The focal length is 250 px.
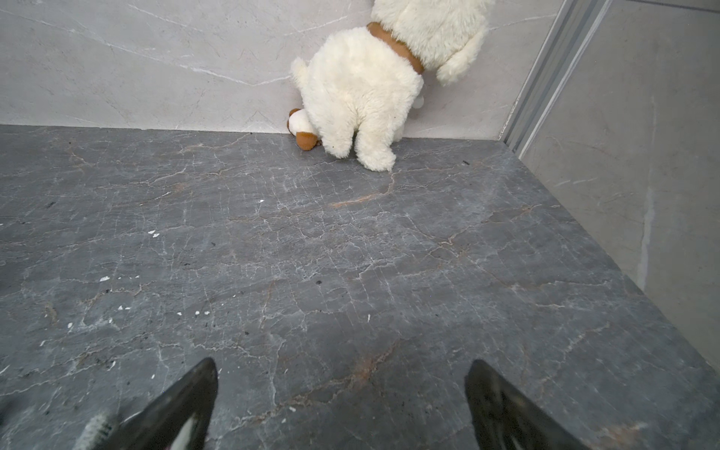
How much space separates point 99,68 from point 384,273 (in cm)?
49.4

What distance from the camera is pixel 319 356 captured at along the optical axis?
0.590 feet

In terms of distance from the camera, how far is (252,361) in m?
0.175

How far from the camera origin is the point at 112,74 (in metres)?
0.376

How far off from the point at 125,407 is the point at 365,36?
36.2 cm

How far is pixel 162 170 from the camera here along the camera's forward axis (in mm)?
316

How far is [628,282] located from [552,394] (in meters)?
0.155

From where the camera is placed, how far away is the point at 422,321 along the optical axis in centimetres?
20.1

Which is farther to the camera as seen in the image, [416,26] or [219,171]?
[219,171]

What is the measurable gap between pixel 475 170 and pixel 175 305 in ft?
1.237

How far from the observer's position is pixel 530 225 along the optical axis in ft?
0.938

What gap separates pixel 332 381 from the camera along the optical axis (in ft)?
0.557

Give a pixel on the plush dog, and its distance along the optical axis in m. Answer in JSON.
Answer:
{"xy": [358, 89], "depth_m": 0.287}

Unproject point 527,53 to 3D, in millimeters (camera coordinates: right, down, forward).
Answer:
(261, -231, 362)

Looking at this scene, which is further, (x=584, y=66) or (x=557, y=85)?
(x=557, y=85)

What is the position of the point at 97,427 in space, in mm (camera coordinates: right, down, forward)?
(-146, 110, 147)

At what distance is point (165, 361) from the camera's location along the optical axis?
6.79 inches

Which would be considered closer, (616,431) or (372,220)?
(616,431)
